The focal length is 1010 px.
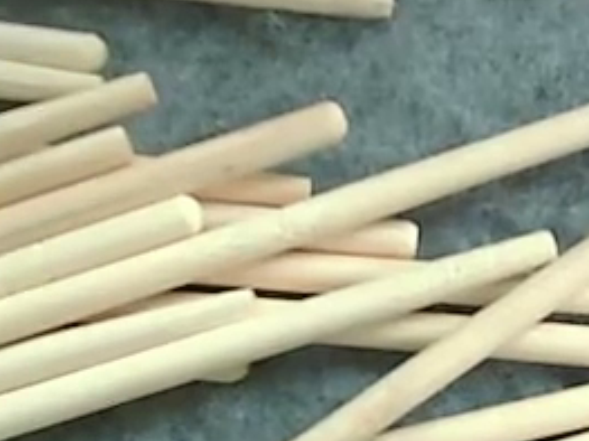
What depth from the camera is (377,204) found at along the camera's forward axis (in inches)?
5.40

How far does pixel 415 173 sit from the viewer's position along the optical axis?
138mm

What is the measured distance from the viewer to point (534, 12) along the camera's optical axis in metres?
0.152

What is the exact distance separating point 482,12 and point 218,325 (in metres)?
0.062

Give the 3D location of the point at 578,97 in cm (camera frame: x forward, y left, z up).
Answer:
(14.8, -4.2, 1.9)

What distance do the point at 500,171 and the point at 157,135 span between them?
0.160ft

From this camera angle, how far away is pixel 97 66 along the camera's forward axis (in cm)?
15.0

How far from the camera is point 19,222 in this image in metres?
0.138

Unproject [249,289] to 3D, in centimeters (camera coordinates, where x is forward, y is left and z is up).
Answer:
(13.9, 0.6, -0.9)

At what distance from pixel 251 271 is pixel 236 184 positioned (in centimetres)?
1.2

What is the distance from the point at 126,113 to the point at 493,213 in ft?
0.170

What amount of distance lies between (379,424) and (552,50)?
0.206 feet

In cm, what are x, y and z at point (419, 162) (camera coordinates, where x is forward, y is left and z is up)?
(13.9, -1.7, 0.8)

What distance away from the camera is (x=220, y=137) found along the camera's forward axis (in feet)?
0.457

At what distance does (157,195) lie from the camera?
13.8 centimetres

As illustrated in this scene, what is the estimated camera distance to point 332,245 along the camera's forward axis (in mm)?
139

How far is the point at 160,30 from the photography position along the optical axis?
15.5cm

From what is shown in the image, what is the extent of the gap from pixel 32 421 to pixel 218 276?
0.029 meters
